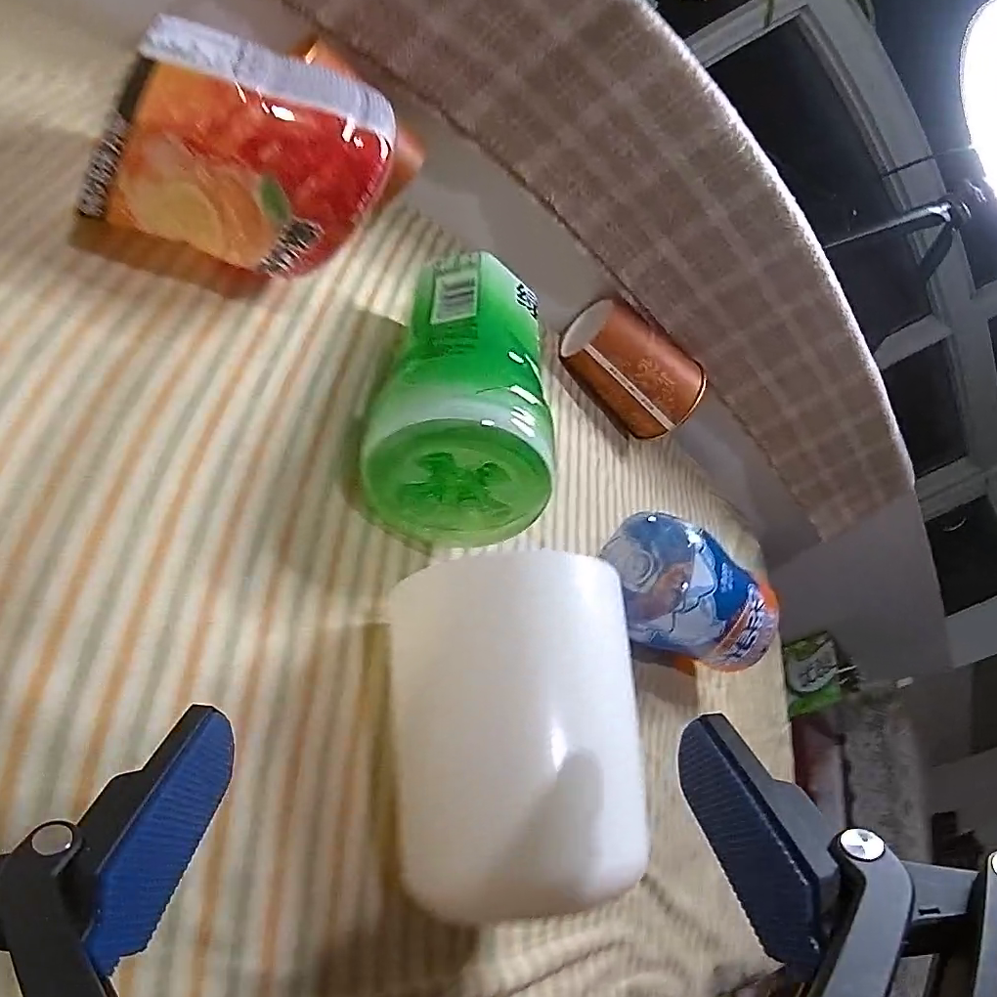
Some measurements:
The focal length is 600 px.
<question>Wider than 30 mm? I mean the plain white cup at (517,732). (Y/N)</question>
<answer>Y.</answer>
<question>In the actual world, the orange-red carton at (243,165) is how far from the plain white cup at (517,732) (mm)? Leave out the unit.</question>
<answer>180</answer>
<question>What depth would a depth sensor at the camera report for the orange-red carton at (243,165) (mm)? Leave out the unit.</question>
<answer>149</answer>
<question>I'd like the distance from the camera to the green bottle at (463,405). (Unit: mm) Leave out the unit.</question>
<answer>178</answer>
